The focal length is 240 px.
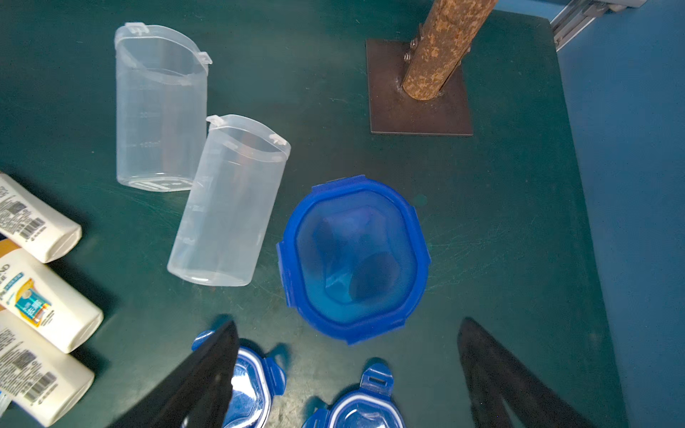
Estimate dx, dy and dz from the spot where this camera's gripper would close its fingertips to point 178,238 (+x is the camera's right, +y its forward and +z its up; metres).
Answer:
(-0.145, 0.115, 0.019)

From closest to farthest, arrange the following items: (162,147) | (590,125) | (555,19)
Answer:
(162,147) → (590,125) → (555,19)

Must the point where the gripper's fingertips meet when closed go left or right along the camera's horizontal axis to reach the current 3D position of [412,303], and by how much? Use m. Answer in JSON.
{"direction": "right", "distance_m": 0.040}

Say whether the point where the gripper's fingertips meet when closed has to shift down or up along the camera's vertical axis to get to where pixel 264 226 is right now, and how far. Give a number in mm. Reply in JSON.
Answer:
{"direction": "up", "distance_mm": 26}

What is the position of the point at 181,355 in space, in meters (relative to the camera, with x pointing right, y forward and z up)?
(-0.163, 0.243, -0.146)

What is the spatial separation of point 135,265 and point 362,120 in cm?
30.9

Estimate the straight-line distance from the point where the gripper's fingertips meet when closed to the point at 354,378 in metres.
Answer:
0.20

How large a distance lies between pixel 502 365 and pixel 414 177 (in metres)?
0.26

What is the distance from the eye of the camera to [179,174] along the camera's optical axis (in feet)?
0.76

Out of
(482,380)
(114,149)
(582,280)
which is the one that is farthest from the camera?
(582,280)

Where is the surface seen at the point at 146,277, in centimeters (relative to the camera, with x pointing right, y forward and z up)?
(-21.0, 25.5, -7.7)

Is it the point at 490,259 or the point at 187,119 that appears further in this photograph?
the point at 490,259

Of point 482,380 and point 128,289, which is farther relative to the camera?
point 128,289

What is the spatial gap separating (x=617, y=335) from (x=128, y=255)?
1.881ft

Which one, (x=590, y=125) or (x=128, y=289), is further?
(x=590, y=125)

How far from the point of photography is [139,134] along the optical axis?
0.23m

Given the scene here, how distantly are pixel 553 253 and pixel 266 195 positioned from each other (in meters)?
0.37

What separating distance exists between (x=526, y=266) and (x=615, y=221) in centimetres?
12.5

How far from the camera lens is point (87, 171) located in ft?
0.90

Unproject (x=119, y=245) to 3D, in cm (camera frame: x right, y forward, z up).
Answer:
(-24.3, 26.0, -4.6)

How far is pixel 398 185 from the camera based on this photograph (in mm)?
313

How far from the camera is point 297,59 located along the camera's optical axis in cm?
34.2

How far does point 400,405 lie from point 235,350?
0.785ft

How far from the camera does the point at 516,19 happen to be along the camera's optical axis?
0.41 metres

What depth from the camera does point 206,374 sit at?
7.5 centimetres

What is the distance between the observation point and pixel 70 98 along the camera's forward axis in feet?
0.96

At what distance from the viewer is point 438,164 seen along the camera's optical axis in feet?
1.07
